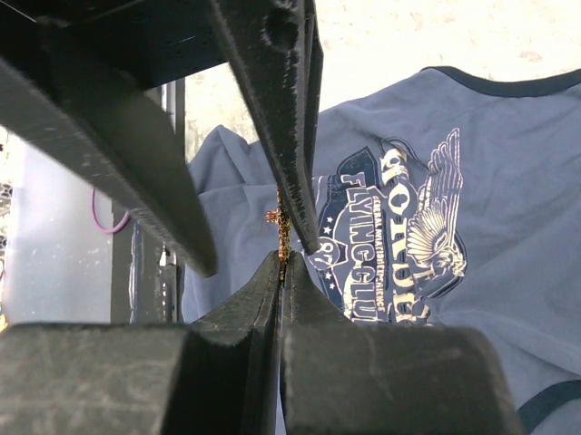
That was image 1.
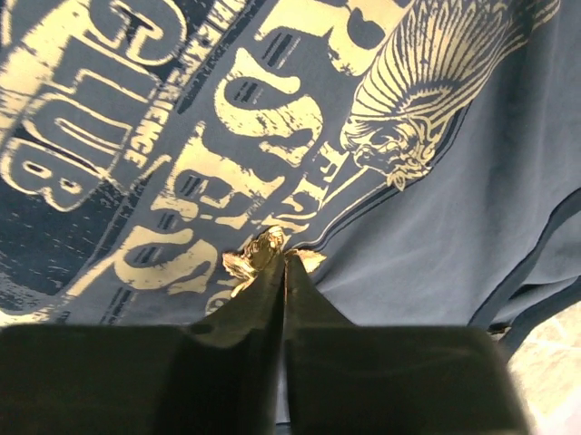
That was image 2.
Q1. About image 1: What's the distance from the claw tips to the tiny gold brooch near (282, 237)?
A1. 0.02 m

